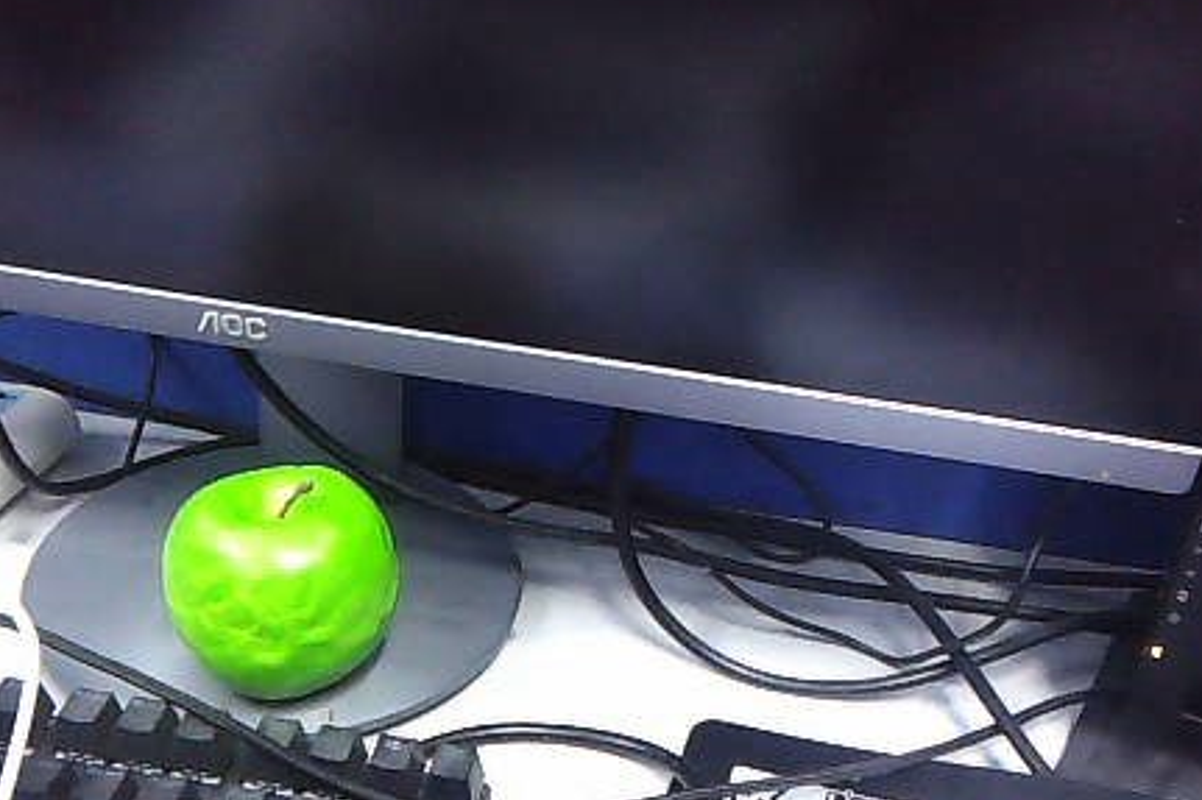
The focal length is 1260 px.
Where should a robot be, right or left of the green apple, to pull it away from the side edge of the picture it's nearest? Answer: Right
If you stood opposite the camera facing the lens, which side is the green apple on, left or right? Answer: Right
